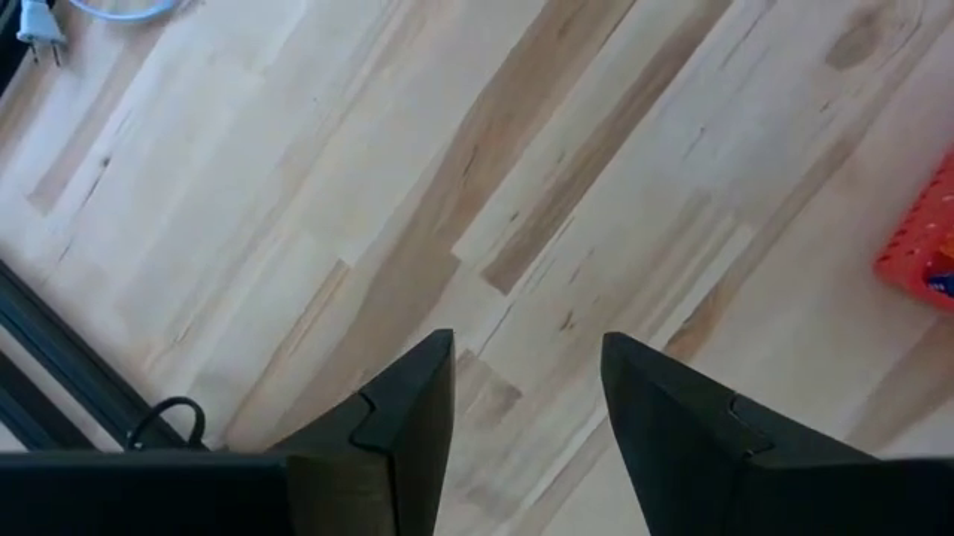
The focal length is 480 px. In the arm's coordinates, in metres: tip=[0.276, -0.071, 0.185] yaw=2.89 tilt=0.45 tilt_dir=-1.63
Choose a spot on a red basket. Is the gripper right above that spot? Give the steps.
Red basket: pixel (905, 262)
Spot straight below the gripper: (527, 330)
Gap right in the image ≈ 0.168 m
Gap up in the image ≈ 0.031 m
Image right, in the arm's axes = (cos(yaw), sin(yaw)) = (cos(2.89), sin(2.89)) = (-0.969, 0.249)
Image up, in the arm's axes = (-sin(yaw), cos(yaw)) = (-0.249, -0.969)
Move = gap right × image right + gap up × image up = 0.168 × (-0.969, 0.249) + 0.031 × (-0.249, -0.969) = (-0.171, 0.012) m
Goal = tip + move = (0.276, -0.071) + (-0.171, 0.012) = (0.105, -0.059) m
Length of the move = √((-0.171)² + 0.012²) = 0.171 m
Lined up (within 0.02 m)? 0.171 ≥ 0.02, so no
